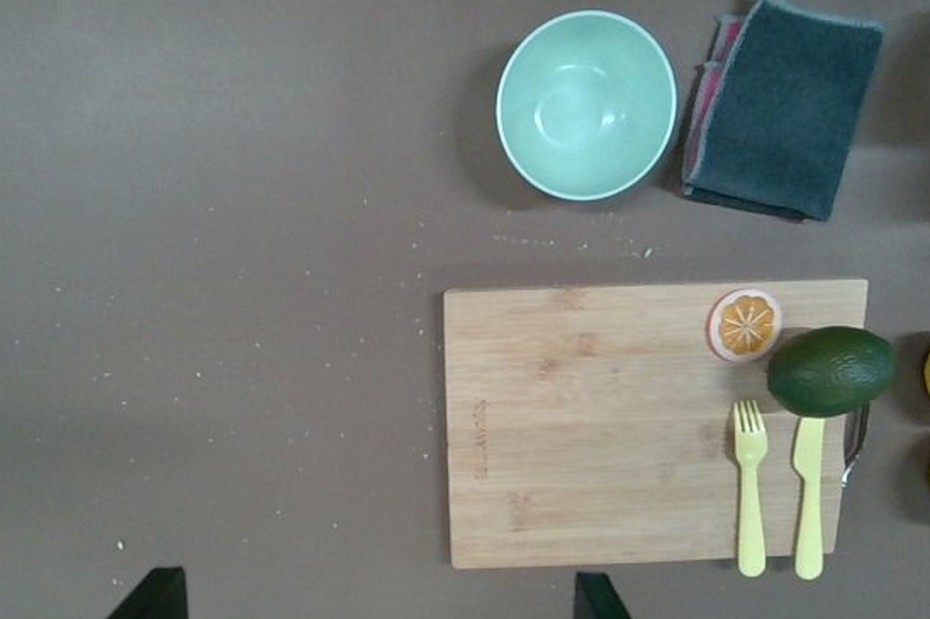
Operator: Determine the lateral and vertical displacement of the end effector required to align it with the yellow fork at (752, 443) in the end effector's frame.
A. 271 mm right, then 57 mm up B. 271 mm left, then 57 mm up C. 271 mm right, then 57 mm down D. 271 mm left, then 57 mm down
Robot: C. 271 mm right, then 57 mm down
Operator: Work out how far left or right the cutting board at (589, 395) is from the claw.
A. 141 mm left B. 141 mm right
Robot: B. 141 mm right
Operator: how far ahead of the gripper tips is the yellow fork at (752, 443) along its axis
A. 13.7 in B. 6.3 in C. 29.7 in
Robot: A. 13.7 in
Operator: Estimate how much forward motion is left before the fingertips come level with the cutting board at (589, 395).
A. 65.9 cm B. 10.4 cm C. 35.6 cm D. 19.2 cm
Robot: C. 35.6 cm
